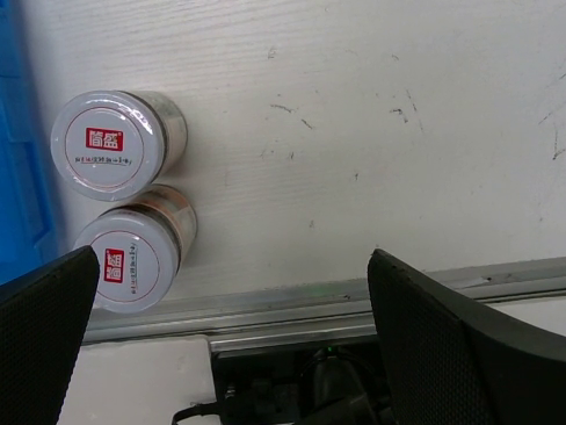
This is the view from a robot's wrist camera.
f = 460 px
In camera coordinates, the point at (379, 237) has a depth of 36.2 centimetres.
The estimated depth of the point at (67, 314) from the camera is 12.2 centimetres.
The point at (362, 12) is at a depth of 31.9 centimetres.
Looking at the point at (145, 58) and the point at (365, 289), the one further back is the point at (365, 289).
